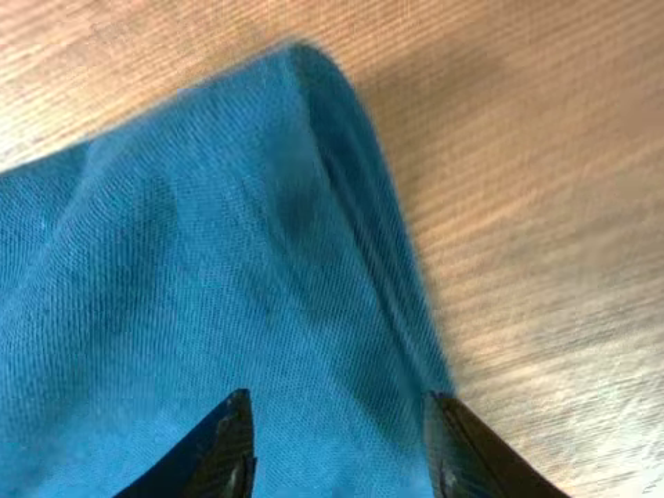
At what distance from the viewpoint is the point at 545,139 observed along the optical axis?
120mm

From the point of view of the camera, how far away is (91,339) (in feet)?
0.459

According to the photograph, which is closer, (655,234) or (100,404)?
(655,234)

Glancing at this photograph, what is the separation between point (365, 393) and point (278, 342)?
0.030 m

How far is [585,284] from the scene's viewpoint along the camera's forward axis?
0.398 ft

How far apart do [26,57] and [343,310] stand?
0.126 m

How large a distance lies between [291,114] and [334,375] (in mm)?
76

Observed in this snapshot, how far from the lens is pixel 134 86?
0.137m

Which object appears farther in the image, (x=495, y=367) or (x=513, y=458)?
(x=495, y=367)

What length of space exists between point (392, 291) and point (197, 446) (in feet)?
0.238

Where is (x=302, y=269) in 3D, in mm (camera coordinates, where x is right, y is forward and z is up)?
(-8, 130, -6)

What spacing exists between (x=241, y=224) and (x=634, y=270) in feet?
0.362

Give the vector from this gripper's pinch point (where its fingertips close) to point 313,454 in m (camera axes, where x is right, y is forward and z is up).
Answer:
(-0.009, 0.042, -0.028)

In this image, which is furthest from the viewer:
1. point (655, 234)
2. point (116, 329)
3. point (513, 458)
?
point (116, 329)

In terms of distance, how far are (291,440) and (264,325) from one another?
0.119ft

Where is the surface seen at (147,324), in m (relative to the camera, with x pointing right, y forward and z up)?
(-0.057, 0.140, -0.023)

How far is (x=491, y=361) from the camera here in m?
0.127

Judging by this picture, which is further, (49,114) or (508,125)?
(49,114)

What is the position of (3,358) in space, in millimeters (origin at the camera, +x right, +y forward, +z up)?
(-103, 144, -34)

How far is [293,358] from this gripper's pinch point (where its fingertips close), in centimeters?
4.2

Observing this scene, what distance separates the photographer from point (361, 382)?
0.131 meters

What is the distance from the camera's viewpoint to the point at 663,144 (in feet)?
0.379

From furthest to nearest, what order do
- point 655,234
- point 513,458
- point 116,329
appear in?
1. point 116,329
2. point 655,234
3. point 513,458

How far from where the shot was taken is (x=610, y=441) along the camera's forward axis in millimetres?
123

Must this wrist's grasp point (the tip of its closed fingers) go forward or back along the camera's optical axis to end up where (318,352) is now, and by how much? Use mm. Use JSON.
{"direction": "forward", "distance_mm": 37}

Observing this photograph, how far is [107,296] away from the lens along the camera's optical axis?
13.7 centimetres

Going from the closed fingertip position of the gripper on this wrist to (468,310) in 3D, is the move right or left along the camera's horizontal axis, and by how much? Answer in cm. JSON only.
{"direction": "right", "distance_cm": 3.5}
